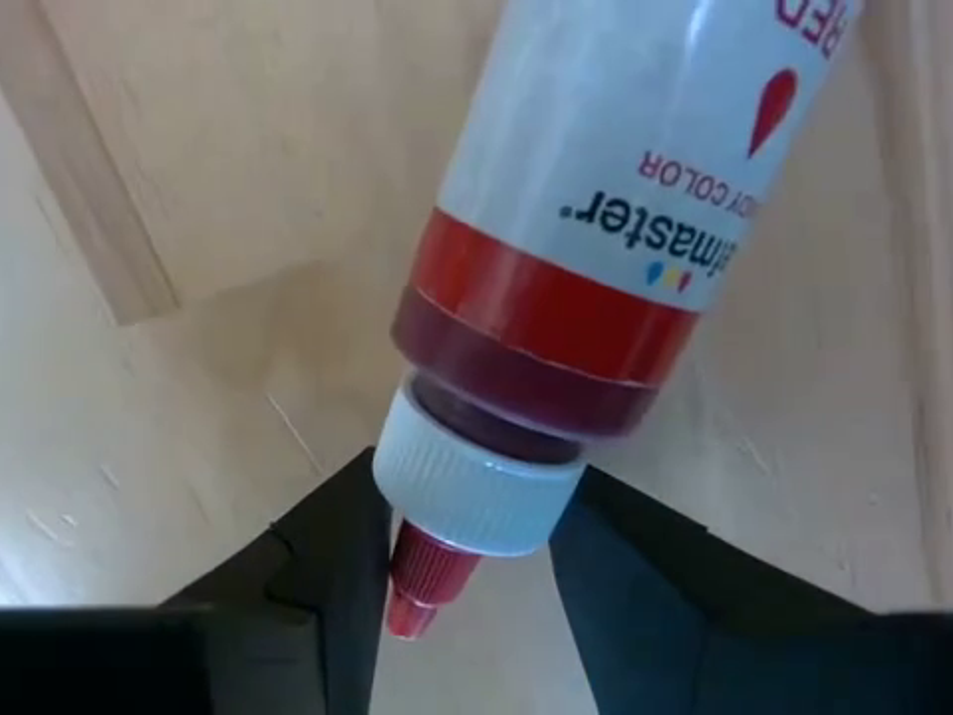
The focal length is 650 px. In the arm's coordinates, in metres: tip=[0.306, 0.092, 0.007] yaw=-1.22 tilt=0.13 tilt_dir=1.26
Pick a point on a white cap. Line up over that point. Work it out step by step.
White cap: pixel (475, 467)
Going straight down, the gripper lands at: (470, 475)
Offset right in the picture ≈ 0.000 m
Offset up in the picture ≈ 0.015 m
Picture right, in the arm's axes = (cos(yaw), sin(yaw)) = (cos(-1.22), sin(-1.22)) = (0.344, -0.939)
Picture up, in the arm's axes = (-sin(yaw), cos(yaw)) = (0.939, 0.344)
Move = offset right × picture right + offset up × picture up = 0.000 × (0.344, -0.939) + 0.015 × (0.939, 0.344) = (0.014, 0.005) m
New position = tip + move = (0.306, 0.092) + (0.014, 0.005) = (0.320, 0.097) m
Length of the move = √(0.014² + 0.005²) = 0.015 m
Lined up before the move (within 0.02 m)? 0.015 < 0.02, so yes
